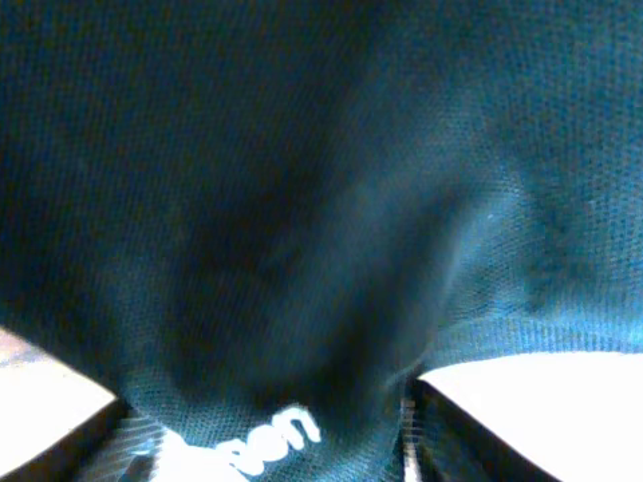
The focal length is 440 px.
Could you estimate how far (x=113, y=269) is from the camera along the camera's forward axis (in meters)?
0.066

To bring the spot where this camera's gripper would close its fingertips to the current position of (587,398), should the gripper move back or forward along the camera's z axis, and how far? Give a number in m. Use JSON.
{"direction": "forward", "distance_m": 0.031}

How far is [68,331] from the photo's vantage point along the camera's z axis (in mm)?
68

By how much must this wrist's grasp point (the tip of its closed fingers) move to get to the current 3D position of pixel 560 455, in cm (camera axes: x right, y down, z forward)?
(8.5, 3.5, 5.0)

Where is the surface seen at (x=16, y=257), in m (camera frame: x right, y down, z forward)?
(-0.046, 0.003, 0.063)

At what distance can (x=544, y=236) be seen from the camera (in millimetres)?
75

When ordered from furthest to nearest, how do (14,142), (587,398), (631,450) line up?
(631,450)
(587,398)
(14,142)

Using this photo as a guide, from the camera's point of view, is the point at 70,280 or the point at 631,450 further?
the point at 631,450

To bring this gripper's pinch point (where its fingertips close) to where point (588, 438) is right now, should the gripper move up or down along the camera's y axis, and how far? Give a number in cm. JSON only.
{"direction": "down", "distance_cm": 2.8}

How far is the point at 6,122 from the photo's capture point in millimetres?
54

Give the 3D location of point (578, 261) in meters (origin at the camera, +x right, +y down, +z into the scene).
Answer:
(0.043, 0.004, 0.077)

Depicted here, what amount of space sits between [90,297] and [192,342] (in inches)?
0.70

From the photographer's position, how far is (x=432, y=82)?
60mm

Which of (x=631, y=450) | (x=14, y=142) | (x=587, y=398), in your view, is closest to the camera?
(x=14, y=142)

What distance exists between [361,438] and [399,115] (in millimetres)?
51

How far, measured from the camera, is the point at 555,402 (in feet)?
0.408

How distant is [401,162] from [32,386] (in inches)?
3.37

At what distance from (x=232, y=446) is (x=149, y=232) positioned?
37 mm

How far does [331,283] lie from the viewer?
71 mm

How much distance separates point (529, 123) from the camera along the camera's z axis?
6.4 cm

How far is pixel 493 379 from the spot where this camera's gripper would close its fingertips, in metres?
0.053

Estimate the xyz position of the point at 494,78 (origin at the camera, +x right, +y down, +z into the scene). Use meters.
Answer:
(0.023, -0.022, 0.060)

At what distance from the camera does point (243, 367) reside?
0.070m

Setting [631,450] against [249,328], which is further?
[631,450]

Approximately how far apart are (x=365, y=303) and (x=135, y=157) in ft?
0.138

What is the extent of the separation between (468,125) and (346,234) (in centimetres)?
2.4
